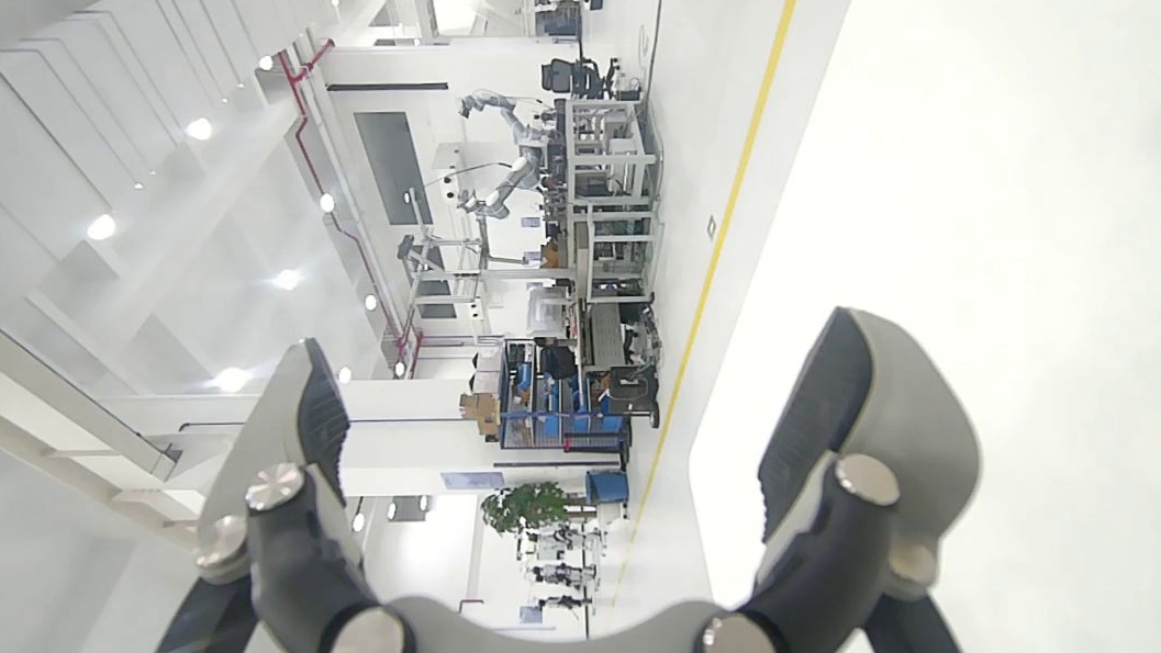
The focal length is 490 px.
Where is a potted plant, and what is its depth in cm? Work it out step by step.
Pixel: (527, 510)
Edges: (483, 515), (568, 498)
Size in pixels = √((568 − 483)² + (515 − 498)²) = 87 px
Real size ≈ 114.2 cm
Depth = focal length × real size ÷ size in pixels = 490 × 114.2 ÷ 87 = 643.2 cm
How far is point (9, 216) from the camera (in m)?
3.058
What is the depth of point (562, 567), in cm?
680.7
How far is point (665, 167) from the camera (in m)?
4.026
